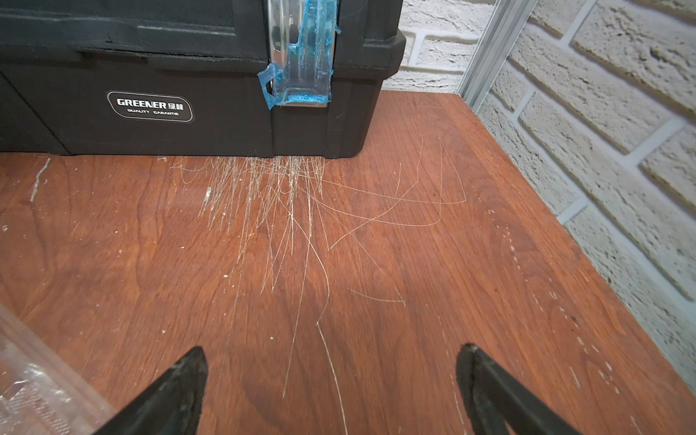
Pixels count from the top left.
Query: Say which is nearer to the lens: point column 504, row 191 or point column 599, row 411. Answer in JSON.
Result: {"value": "point column 599, row 411"}
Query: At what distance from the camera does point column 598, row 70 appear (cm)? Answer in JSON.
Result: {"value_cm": 28.7}
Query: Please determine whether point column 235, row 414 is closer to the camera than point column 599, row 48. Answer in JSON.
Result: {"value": true}
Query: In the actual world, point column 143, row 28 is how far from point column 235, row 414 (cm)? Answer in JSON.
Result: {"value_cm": 21.8}
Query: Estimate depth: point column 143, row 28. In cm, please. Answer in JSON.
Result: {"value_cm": 15.2}
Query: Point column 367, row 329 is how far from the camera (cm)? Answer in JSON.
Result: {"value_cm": 17.3}
